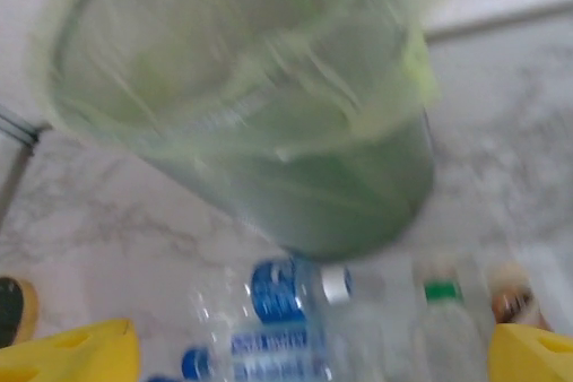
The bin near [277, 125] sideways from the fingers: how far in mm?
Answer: 19 mm left to line up with the bin near [277, 125].
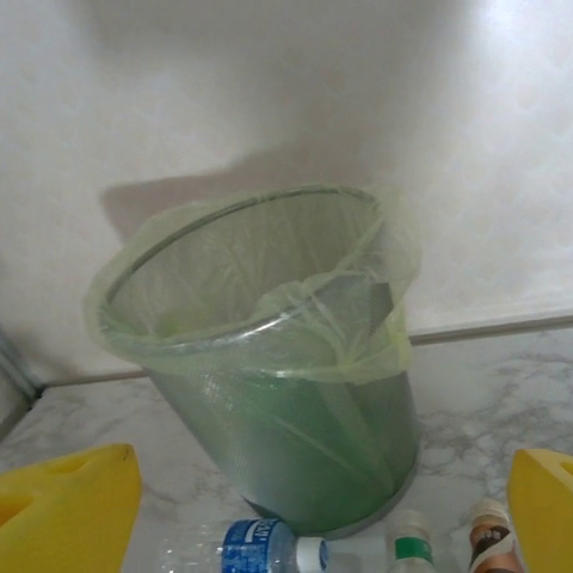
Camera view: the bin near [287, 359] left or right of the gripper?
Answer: The answer is left.
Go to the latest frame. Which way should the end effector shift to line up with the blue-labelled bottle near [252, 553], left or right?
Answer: I'm going with left.
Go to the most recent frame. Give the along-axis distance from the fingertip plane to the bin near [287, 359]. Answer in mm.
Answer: The bin near [287, 359]: 202 mm.
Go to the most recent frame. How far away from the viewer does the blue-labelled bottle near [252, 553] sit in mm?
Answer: It's 417 mm away.
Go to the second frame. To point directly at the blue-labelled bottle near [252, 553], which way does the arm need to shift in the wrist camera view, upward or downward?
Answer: Move down in the image.
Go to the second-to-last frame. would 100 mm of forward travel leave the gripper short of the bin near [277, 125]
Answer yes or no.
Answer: Yes.
